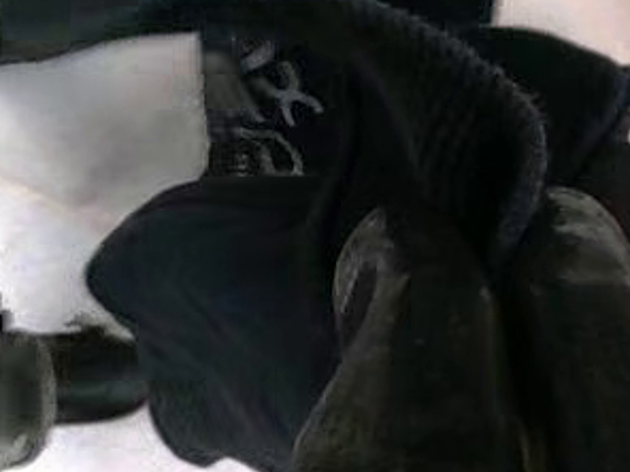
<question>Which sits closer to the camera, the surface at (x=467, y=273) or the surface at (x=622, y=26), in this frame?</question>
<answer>the surface at (x=467, y=273)</answer>
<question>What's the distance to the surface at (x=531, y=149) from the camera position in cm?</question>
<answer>7.9 cm</answer>
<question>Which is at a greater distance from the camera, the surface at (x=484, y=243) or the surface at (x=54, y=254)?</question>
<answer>the surface at (x=54, y=254)</answer>
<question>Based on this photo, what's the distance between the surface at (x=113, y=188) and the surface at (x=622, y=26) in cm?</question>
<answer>45.5 cm</answer>
